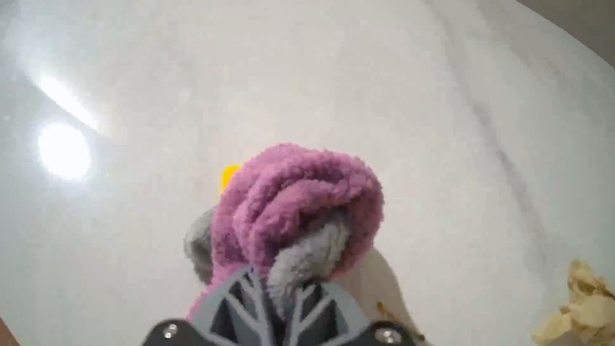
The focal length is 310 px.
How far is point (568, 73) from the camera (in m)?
0.360
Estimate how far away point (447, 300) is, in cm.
15.2
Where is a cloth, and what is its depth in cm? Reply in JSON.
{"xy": [298, 210], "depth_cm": 9.8}
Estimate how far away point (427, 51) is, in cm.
30.4
